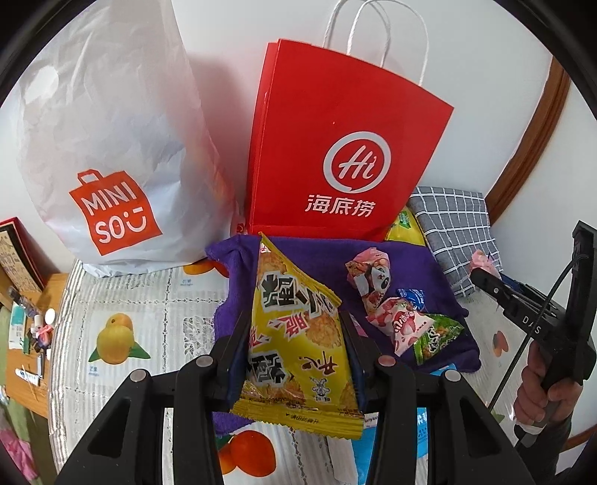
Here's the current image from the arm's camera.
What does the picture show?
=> A gripper is in front of a yellow snack packet and other colorful packets on a purple cloth, with a white bag and a red bag behind them and a hand holding a black device at the right.
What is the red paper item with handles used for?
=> Carrying things
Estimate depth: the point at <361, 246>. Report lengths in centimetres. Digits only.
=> 33.3
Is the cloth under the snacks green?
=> No, the cloth is purple.
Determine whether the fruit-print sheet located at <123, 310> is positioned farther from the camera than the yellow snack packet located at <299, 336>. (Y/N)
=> Y
